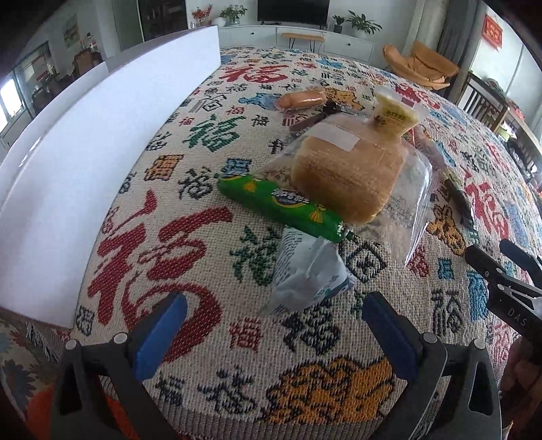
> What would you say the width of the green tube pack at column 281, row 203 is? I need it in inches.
0.9 in.
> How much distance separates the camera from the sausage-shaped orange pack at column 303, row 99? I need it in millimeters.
216 mm.
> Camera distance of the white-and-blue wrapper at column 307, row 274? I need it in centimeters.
9.3 cm.
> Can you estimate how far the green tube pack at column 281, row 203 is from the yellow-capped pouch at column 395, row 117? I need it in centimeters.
11.1 cm.
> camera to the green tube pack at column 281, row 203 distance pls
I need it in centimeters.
13.1 cm.
